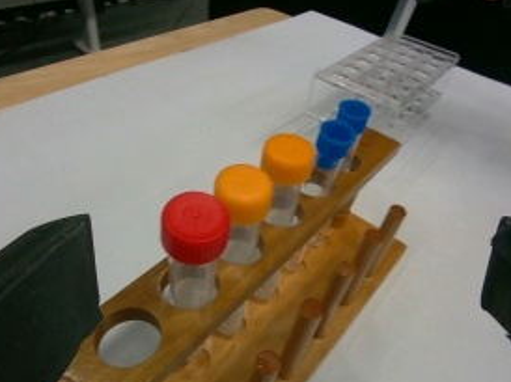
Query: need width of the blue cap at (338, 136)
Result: 14mm
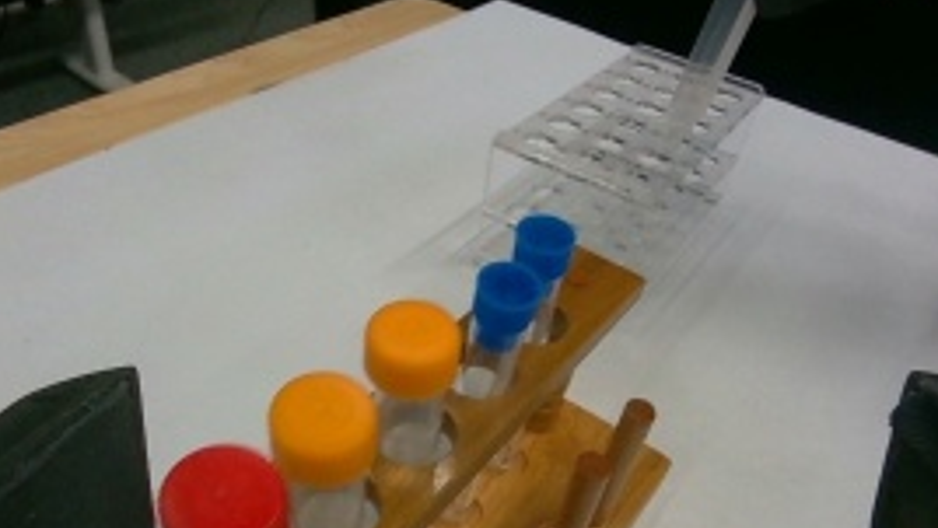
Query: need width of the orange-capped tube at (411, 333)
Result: 16mm
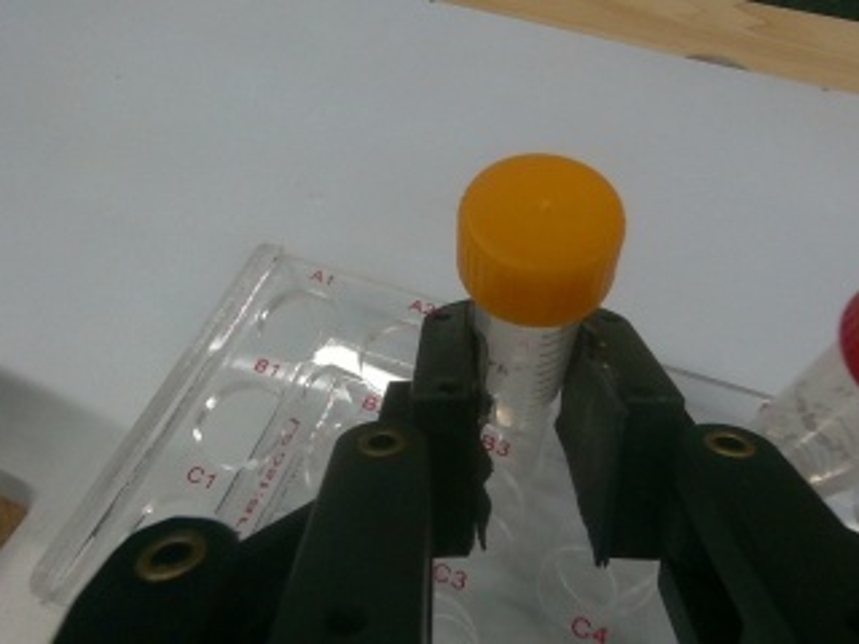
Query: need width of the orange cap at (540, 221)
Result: 17mm
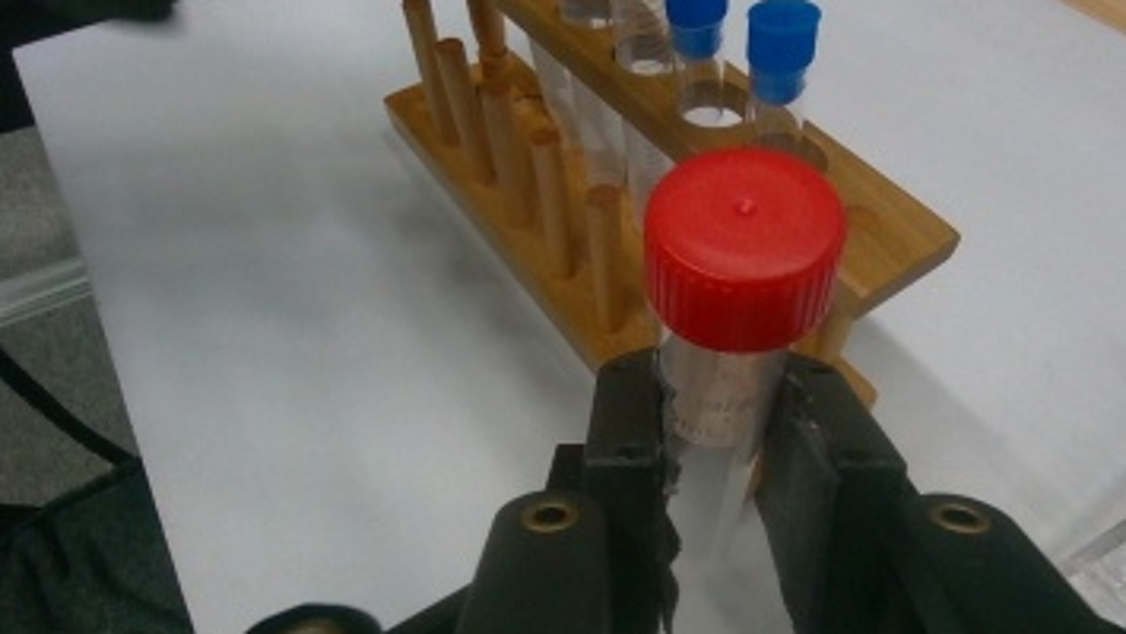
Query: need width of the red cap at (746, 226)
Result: 19mm
